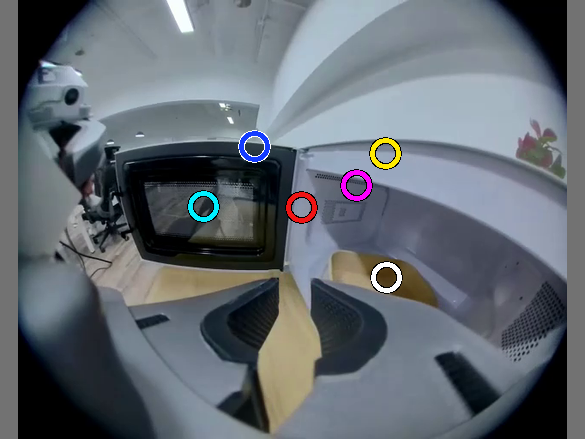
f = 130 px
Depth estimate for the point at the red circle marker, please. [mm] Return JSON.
{"value_mm": 215}
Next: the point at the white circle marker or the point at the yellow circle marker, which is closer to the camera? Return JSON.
{"value": "point at the yellow circle marker"}
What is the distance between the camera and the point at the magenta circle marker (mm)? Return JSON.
{"value_mm": 264}
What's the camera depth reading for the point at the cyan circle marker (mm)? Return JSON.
{"value_mm": 201}
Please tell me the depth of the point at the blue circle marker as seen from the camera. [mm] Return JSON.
{"value_mm": 168}
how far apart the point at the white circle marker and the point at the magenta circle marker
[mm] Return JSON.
{"value_mm": 196}
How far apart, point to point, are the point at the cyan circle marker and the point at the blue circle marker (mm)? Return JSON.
{"value_mm": 135}
